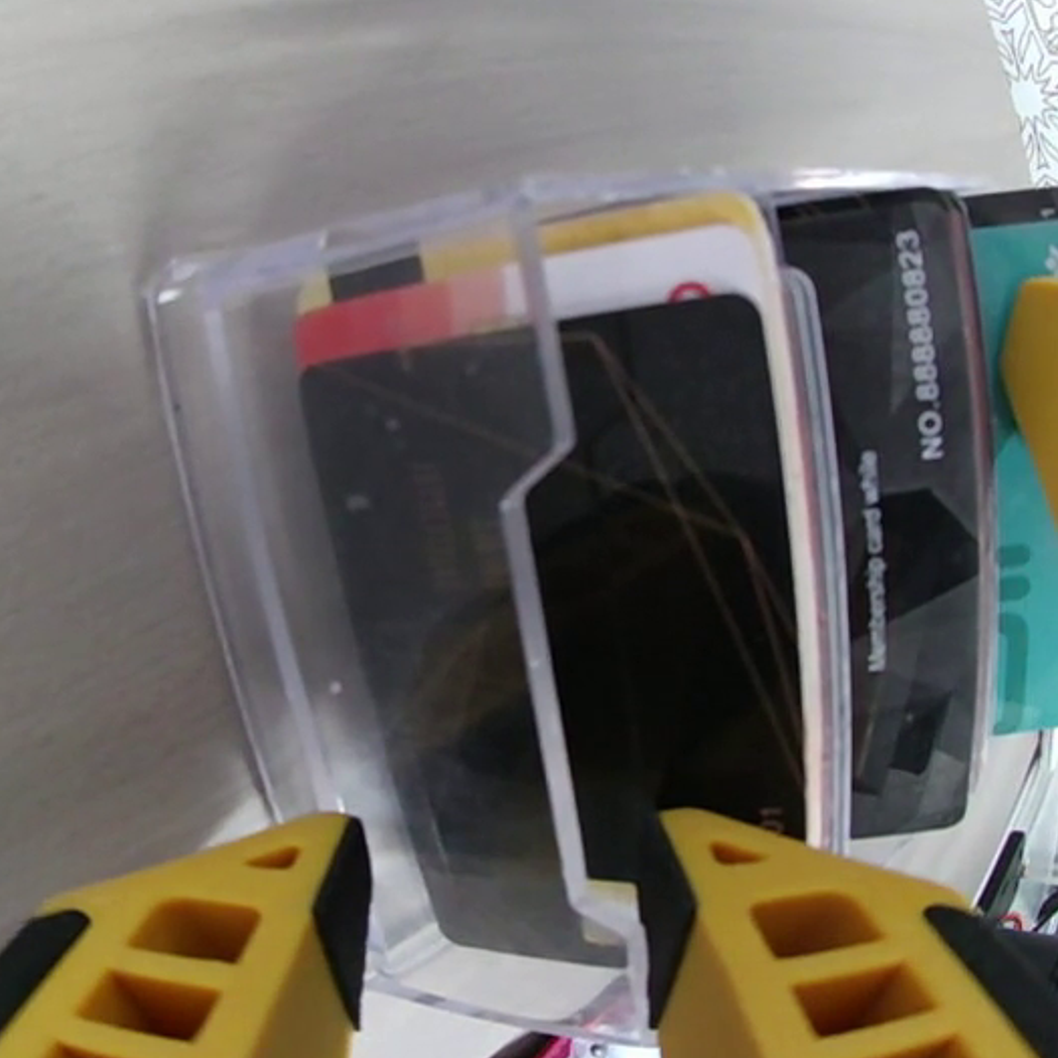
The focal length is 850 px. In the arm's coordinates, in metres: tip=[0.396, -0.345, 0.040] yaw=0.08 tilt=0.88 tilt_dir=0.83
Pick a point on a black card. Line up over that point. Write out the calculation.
Black card: pixel (883, 256)
Where the gripper would land: (484, 870)
Offset right in the picture ≈ 0.027 m
Offset up in the picture ≈ 0.071 m
Picture right, in the arm's axes = (cos(yaw), sin(yaw)) = (cos(0.08), sin(0.08)) = (0.997, 0.080)
Picture up, in the arm's axes = (-sin(yaw), cos(yaw)) = (-0.080, 0.997)
Move = offset right × picture right + offset up × picture up = 0.027 × (0.997, 0.080) + 0.071 × (-0.080, 0.997) = (0.021, 0.073) m
Target = tip + move = (0.396, -0.345) + (0.021, 0.073) = (0.417, -0.272) m
Distance to move = √(0.021² + 0.073²) = 0.076 m
Lined up to begin with (within 0.02 m)? 0.076 ≥ 0.02, so no
